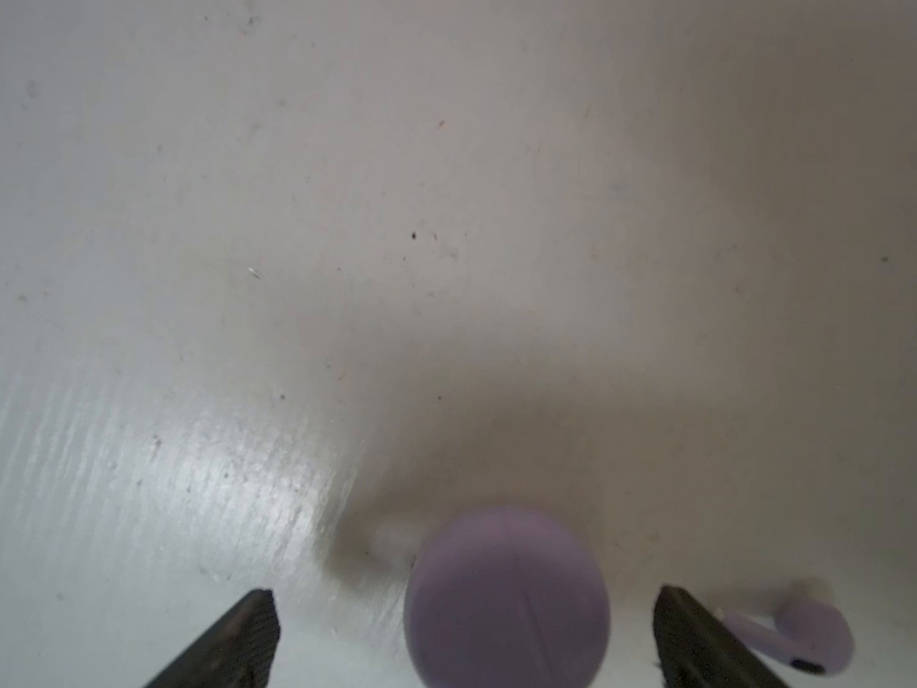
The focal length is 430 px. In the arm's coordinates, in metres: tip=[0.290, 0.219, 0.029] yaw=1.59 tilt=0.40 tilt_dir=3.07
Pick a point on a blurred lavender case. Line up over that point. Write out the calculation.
Blurred lavender case: pixel (508, 621)
Where the gripper would land: (461, 601)
Gap right in the image ≈ 0.011 m
Gap up in the image ≈ -0.004 m
Image right, in the arm's axes = (cos(yaw), sin(yaw)) = (cos(1.59), sin(1.59)) = (-0.019, 1.000)
Image up, in the arm's axes = (-sin(yaw), cos(yaw)) = (-1.000, -0.019)
Move = gap right × image right + gap up × image up = 0.011 × (-0.019, 1.000) + (-0.004) × (-1.000, -0.019) = (0.004, 0.011) m
New position = tip + move = (0.290, 0.219) + (0.004, 0.011) = (0.294, 0.230) m
Length of the move = √(0.004² + 0.011²) = 0.012 m
Lined up before the move (within 0.02 m)? 0.012 < 0.02, so yes
